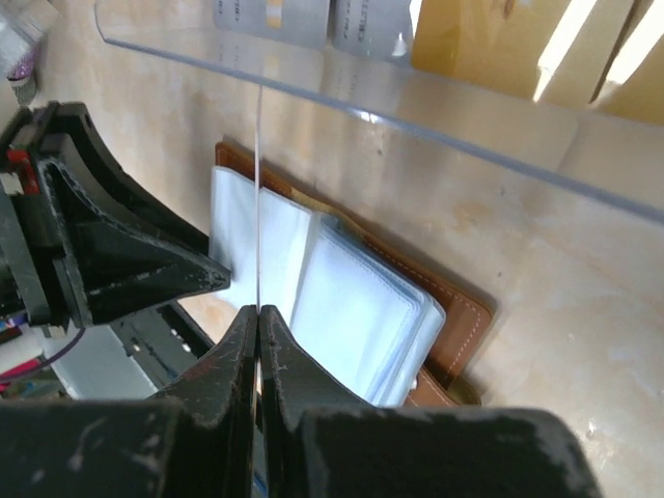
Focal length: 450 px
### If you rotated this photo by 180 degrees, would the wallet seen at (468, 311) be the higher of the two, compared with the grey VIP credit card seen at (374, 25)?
yes

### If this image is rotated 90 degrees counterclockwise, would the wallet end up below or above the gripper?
above

